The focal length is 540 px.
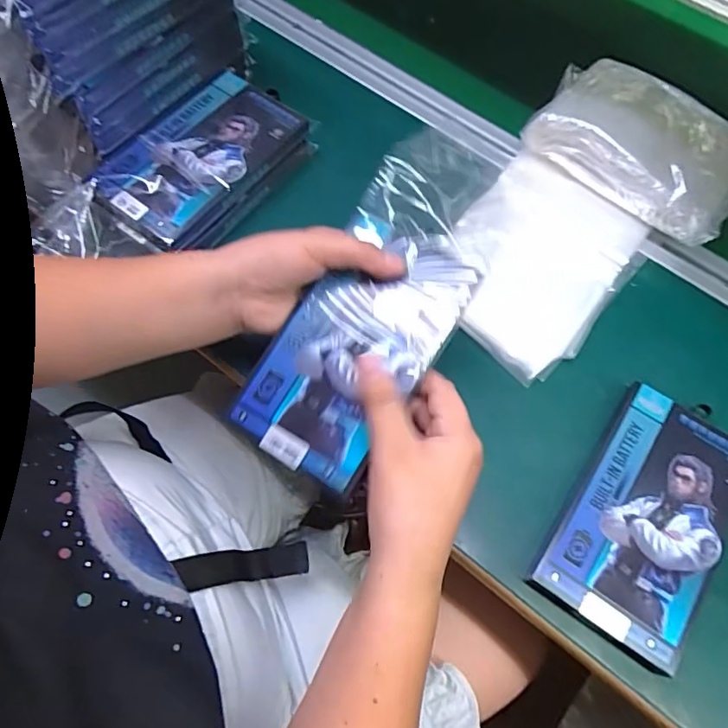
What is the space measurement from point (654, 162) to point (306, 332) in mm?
347

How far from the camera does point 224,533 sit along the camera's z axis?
43.3 cm

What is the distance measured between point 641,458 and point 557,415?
0.062 metres

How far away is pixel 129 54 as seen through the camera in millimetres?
405

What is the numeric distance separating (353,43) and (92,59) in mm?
271

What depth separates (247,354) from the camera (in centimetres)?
41.3

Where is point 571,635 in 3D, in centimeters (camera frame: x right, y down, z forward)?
(13.2, 17.3, 34.3)

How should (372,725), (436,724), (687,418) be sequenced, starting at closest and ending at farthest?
1. (372,725)
2. (687,418)
3. (436,724)

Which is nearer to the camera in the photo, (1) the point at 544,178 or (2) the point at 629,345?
(2) the point at 629,345

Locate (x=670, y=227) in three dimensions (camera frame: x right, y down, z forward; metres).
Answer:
(0.254, -0.113, 0.444)

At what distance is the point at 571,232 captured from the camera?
0.468 meters

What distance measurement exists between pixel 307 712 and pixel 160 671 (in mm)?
103

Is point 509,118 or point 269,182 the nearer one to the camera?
point 269,182

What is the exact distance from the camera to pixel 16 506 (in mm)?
240

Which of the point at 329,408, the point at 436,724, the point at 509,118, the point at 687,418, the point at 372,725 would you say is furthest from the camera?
the point at 509,118

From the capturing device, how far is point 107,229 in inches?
18.00

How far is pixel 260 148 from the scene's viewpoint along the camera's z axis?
1.459 feet

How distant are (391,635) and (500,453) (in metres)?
0.167

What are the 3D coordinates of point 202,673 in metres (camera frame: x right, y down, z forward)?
(-0.070, 0.134, 0.232)

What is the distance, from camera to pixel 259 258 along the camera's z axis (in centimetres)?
33.0

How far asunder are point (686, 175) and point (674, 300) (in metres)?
0.103

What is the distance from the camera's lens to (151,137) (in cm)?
44.0
